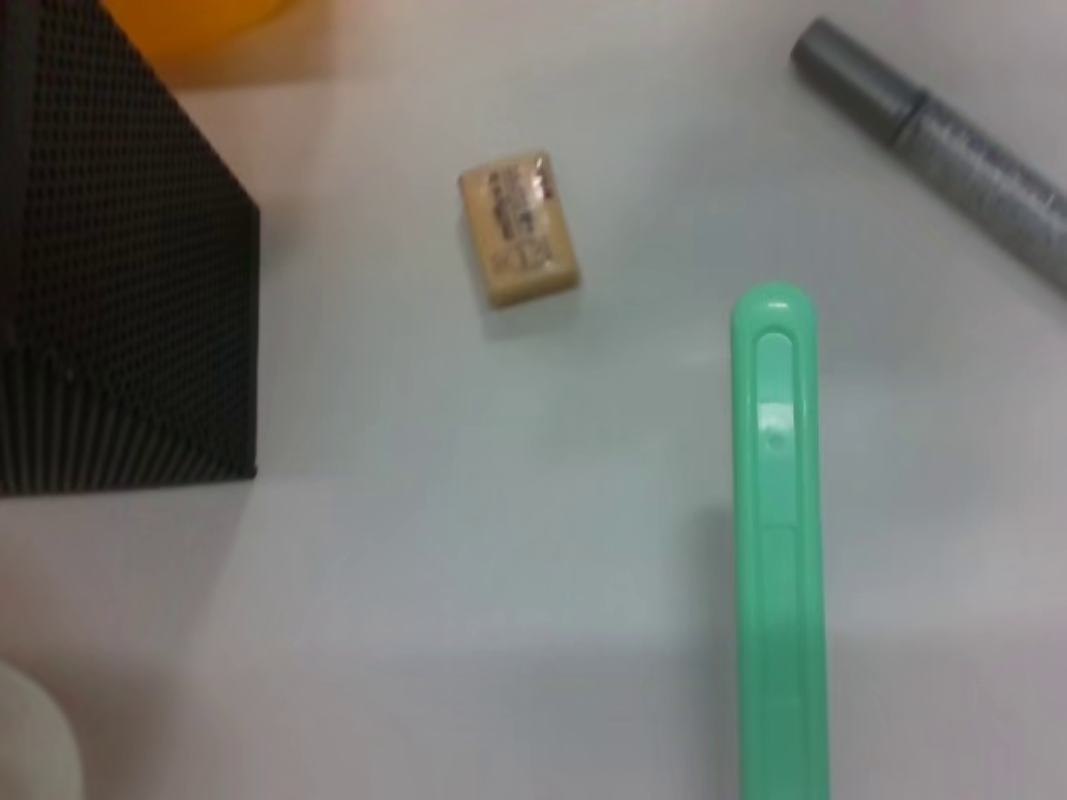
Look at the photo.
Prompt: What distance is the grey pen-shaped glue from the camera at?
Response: 23.0 cm.

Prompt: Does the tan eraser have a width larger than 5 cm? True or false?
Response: False.

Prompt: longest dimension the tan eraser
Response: 3.4 cm.

